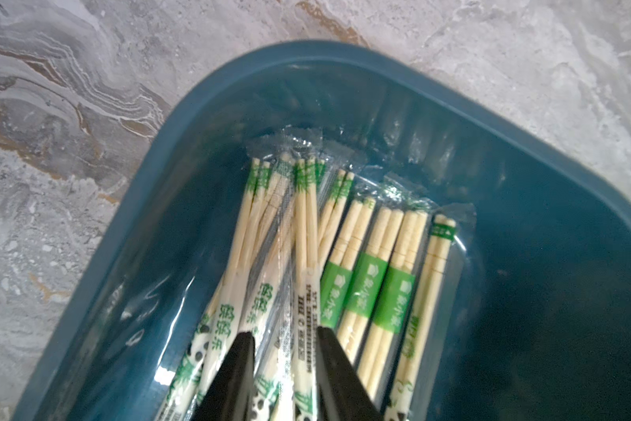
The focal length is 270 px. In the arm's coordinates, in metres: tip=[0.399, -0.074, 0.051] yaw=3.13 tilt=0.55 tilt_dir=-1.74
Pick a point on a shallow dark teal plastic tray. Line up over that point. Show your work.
Shallow dark teal plastic tray: at (576, 244)
Going straight down, the gripper lands at: (278, 309)
Error right in the image ≈ 0.100 m
Error up in the image ≈ 0.032 m
Image right, in the arm's axes = (cos(yaw), sin(yaw)) = (cos(3.13), sin(3.13)) = (-1.000, 0.012)
Image up, in the arm's axes = (-sin(yaw), cos(yaw)) = (-0.012, -1.000)
Move = error right × image right + error up × image up = 0.100 × (-1.000, 0.012) + 0.032 × (-0.012, -1.000) = (-0.100, -0.031) m
Goal = tip + move = (0.399, -0.074) + (-0.100, -0.031) = (0.299, -0.105) m
Distance to move = √((-0.100)² + (-0.031)²) = 0.105 m
Lined up before moving (within 0.02 m)? 0.105 ≥ 0.02, so no
